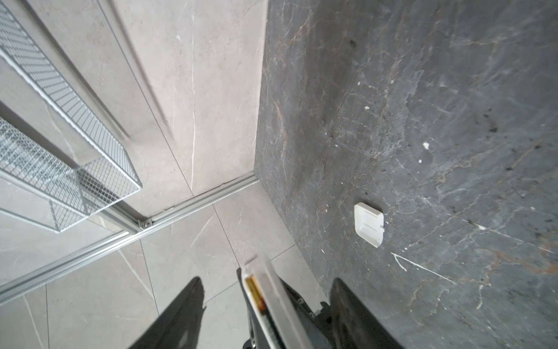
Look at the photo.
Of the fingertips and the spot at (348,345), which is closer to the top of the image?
the fingertips
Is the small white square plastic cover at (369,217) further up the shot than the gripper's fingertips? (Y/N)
Y
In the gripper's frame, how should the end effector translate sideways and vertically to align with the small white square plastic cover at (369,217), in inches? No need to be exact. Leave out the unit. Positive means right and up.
[6, -3]
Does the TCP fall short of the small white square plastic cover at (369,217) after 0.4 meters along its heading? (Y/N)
N
